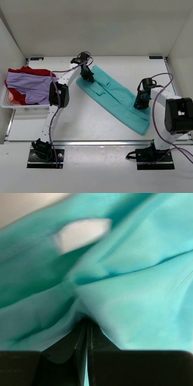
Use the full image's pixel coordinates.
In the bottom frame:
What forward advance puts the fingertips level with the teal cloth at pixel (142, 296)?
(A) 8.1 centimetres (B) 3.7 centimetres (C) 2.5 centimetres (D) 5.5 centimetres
C
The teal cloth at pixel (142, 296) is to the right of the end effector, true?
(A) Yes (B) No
A
